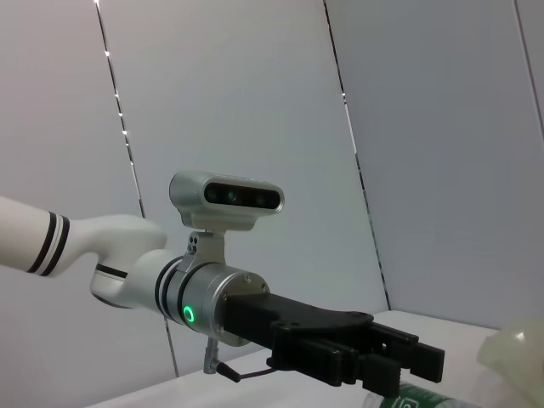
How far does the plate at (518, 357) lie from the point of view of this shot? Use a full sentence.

The z-distance from the camera to the plate at (518, 357) is 52.6 cm.

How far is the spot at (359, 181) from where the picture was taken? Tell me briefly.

The depth of the spot at (359, 181) is 97.0 cm.

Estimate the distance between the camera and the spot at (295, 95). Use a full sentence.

From the lens, the spot at (295, 95) is about 93.8 cm away.

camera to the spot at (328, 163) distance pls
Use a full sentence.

The spot at (328, 163) lies at roughly 95.2 cm from the camera.

